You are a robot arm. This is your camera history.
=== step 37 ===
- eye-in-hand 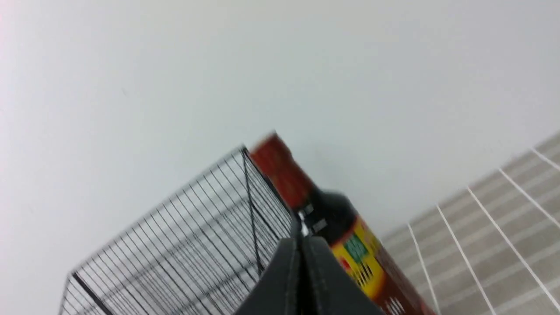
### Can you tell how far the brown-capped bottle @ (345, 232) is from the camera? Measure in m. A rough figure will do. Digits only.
0.34

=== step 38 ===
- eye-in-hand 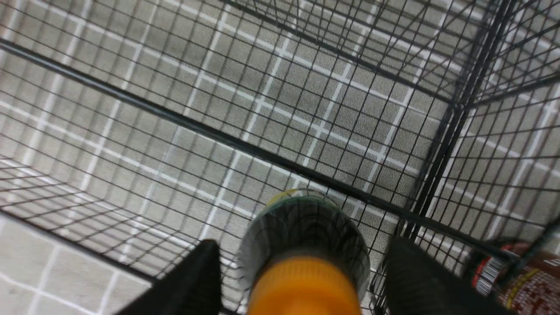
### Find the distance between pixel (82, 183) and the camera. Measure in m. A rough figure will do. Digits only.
0.29

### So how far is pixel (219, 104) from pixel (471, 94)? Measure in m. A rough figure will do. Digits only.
0.18

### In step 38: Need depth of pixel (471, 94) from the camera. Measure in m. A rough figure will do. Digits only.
0.28

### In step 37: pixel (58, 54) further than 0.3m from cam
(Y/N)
Y

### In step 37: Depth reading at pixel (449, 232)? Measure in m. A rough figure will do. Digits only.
0.52

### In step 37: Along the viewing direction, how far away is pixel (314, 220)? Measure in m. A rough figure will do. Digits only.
0.34

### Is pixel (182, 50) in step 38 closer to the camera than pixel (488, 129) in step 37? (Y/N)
Y

